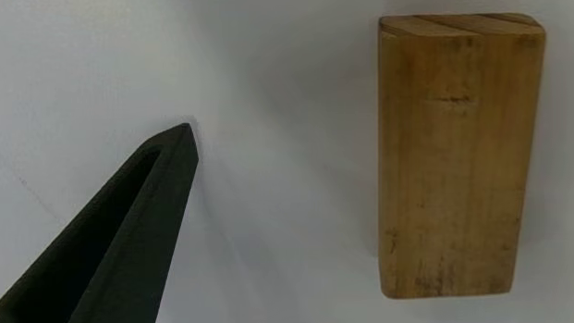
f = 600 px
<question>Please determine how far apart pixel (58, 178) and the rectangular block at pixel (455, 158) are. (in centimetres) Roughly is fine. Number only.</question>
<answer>10</answer>
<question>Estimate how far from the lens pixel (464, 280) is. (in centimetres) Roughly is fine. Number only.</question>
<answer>14</answer>
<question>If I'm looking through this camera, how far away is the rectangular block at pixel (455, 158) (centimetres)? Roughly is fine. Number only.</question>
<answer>13</answer>
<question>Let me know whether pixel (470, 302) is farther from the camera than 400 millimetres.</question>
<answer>No</answer>
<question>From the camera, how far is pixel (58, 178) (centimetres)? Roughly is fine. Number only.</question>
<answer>17</answer>
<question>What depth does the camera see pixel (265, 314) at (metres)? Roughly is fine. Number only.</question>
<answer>0.18</answer>
